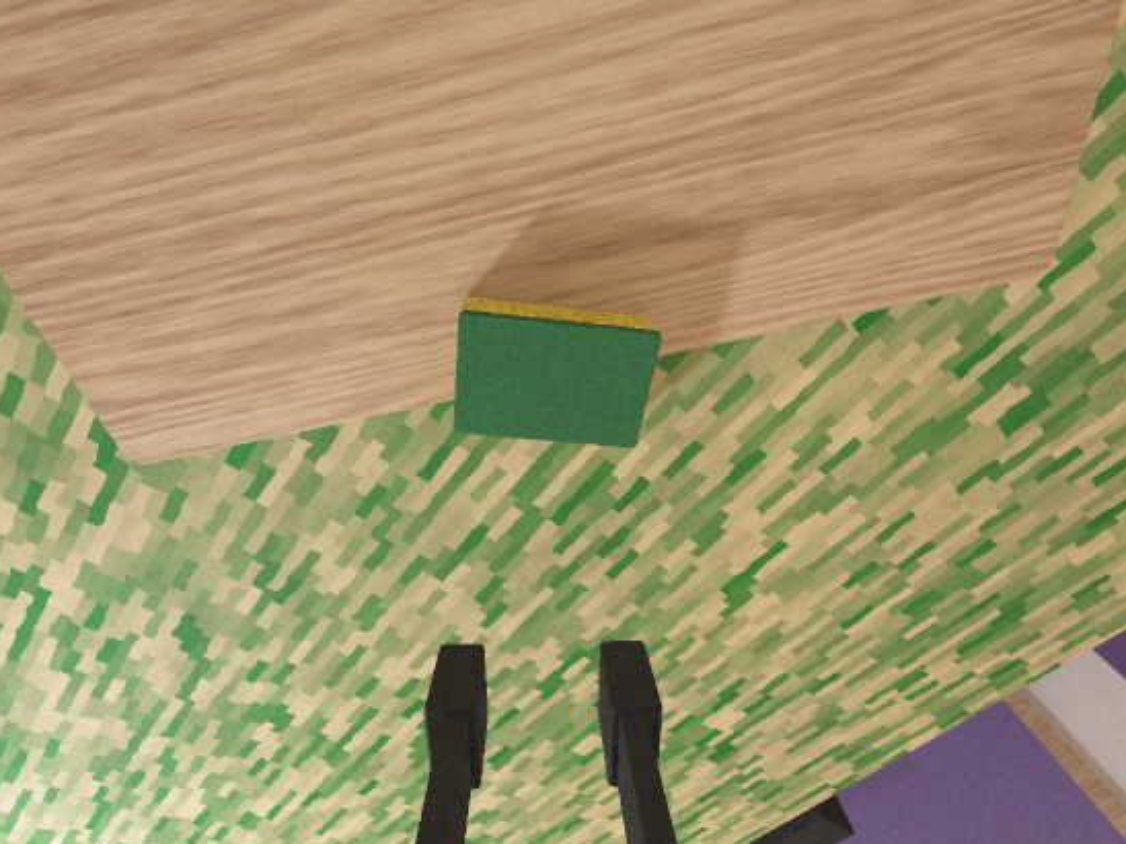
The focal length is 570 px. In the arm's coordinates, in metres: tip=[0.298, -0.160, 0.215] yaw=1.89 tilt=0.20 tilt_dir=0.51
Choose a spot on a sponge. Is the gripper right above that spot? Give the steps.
Sponge: at (553, 372)
Where the gripper would land: (517, 291)
Offset right in the image ≈ 0.018 m
Offset up in the image ≈ -0.038 m
Image right, in the arm's axes = (cos(yaw), sin(yaw)) = (cos(1.89), sin(1.89)) = (-0.314, 0.949)
Image up, in the arm's axes = (-sin(yaw), cos(yaw)) = (-0.949, -0.314)
Move = offset right · image right + offset up · image up = 0.018 · (-0.314, 0.949) + (-0.038) · (-0.949, -0.314) = (0.030, 0.029) m
Target = tip + move = (0.298, -0.160) + (0.030, 0.029) = (0.328, -0.131) m
Distance to move = √(0.030² + 0.029²) = 0.042 m
Lined up (within 0.02 m)? 0.042 ≥ 0.02, so no
